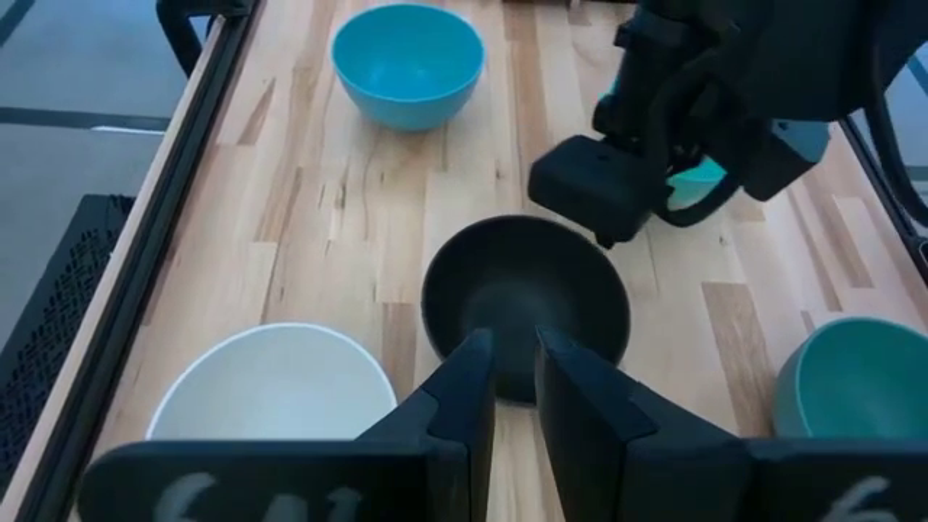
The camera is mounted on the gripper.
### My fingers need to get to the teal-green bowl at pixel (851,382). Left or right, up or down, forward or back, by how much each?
right 30.4cm, down 16.4cm, forward 23.1cm

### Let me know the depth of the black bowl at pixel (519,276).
roughly 37.6cm

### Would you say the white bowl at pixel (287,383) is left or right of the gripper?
left

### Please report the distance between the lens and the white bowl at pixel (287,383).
roughly 34.3cm

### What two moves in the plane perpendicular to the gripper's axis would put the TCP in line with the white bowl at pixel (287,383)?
left 14.3cm, down 14.2cm

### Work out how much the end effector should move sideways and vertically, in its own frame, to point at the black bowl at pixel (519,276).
right 3.0cm, down 8.1cm

